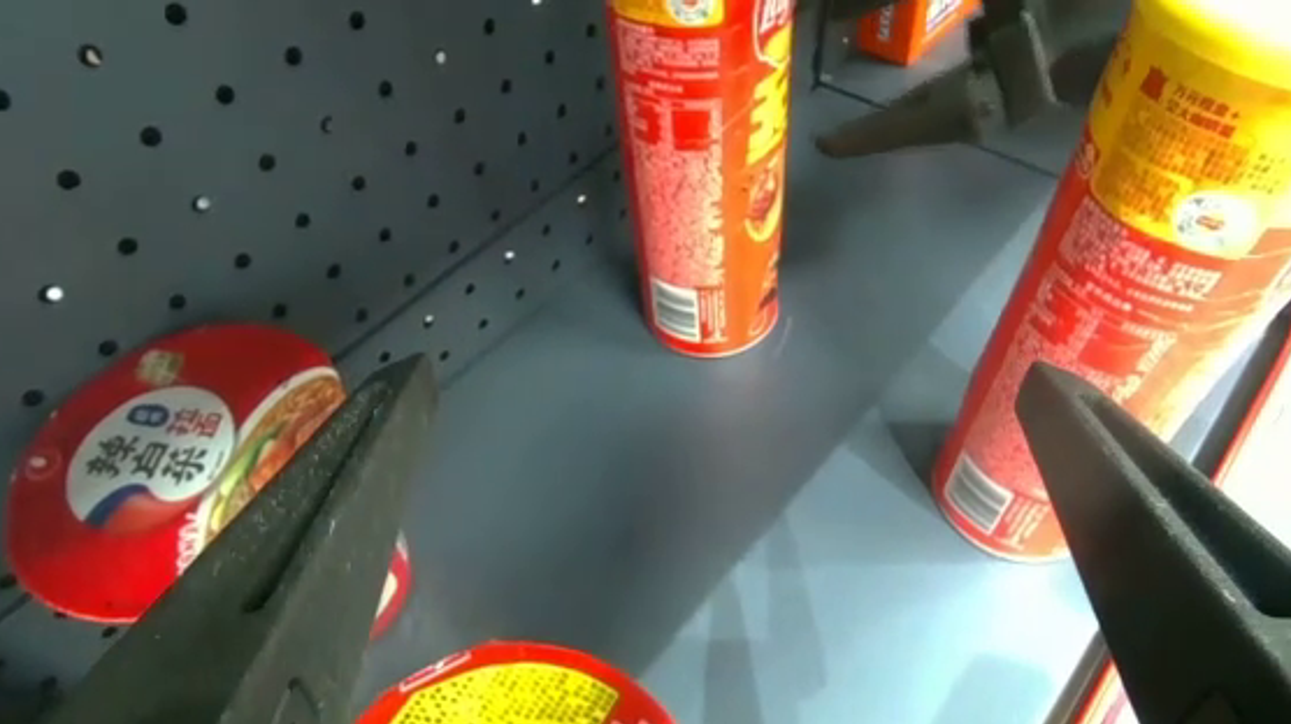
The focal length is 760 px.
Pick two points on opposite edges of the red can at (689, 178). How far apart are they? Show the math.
Actual span ≈ 6.2 cm
Opposite edges: (628, 178), (783, 178)
Span in pixels = 783 − 628 = 155 px
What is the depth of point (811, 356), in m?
0.356
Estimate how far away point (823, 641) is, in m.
0.282
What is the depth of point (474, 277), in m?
0.351
